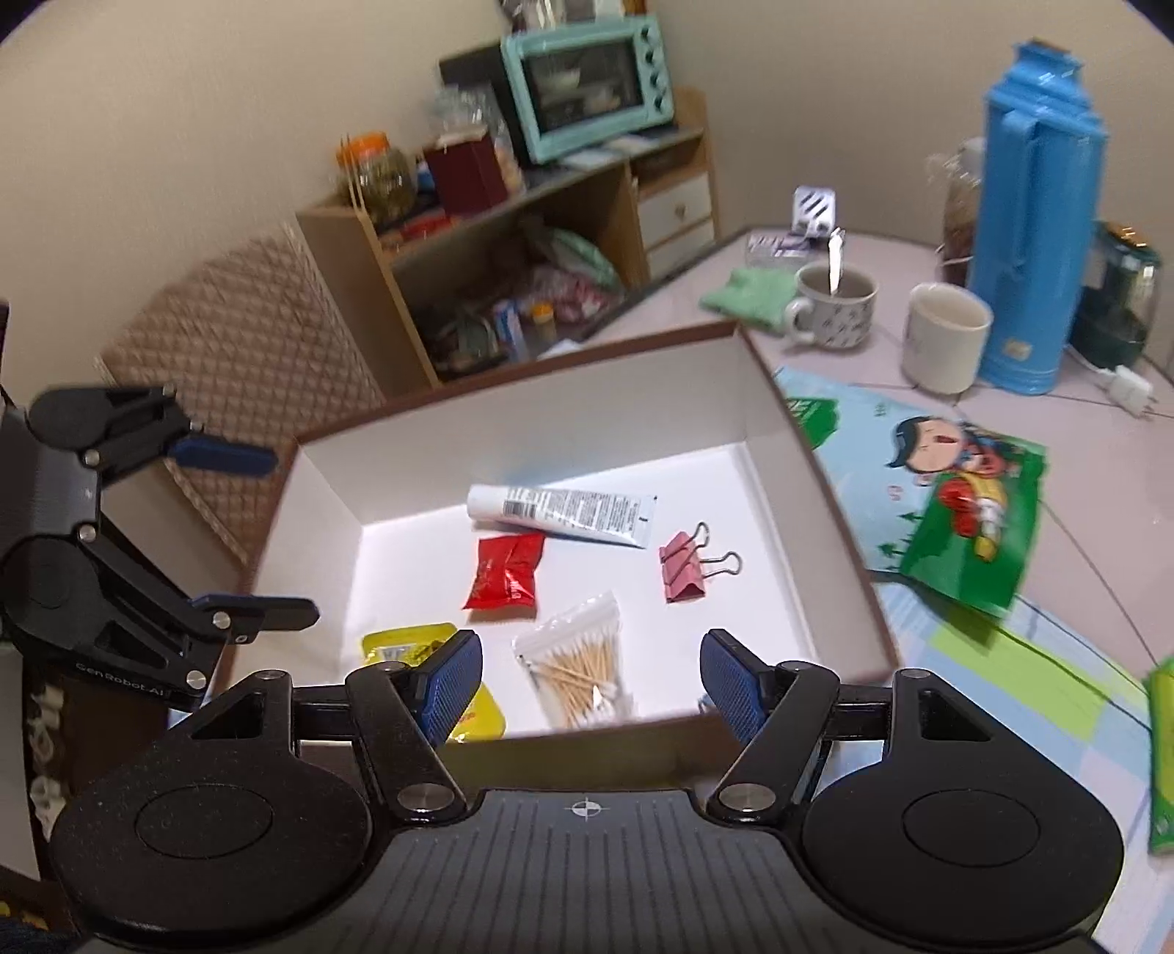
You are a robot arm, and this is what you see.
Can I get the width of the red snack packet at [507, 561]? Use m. 0.040 meters
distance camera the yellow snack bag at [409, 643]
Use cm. 35.1 centimeters
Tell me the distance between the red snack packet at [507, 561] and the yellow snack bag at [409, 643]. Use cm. 8.9 centimeters
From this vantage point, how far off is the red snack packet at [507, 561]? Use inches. 14.9 inches
